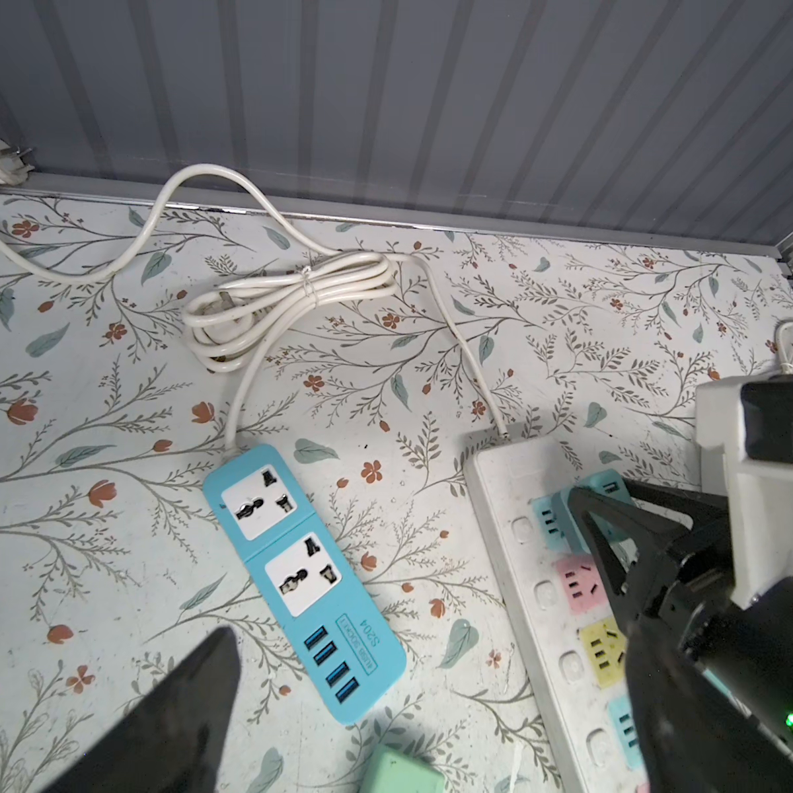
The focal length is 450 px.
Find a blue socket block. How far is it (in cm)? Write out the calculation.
Location: (345, 642)
Edge pixels: (234, 459), (378, 700)
Size in pixels = sqrt((378 - 234)**2 + (700 - 459)**2) = 281 px
Physical size ~ 15.8 cm
Depth = focal length * physical size / size in pixels = 450 * 15.8 / 281 = 25.3 cm
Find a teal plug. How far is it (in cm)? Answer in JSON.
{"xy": [388, 769], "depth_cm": 24.2}
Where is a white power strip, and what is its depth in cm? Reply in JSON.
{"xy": [517, 472], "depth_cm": 33.5}
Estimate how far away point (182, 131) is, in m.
0.385
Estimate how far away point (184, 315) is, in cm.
30.6
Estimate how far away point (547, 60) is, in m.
0.386
